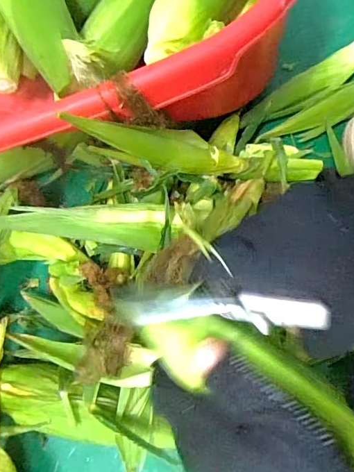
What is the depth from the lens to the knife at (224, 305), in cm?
21.6
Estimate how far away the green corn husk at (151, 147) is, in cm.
40.2
